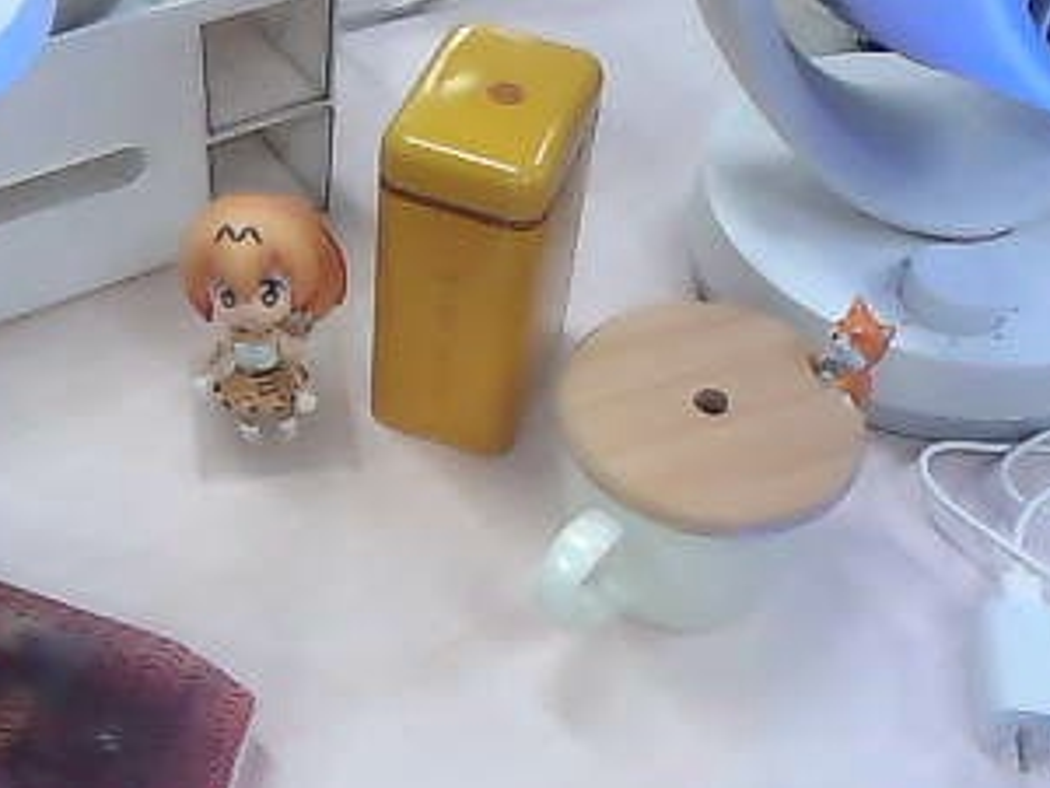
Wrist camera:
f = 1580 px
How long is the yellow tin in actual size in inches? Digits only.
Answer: 6.1
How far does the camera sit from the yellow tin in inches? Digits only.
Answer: 20.6
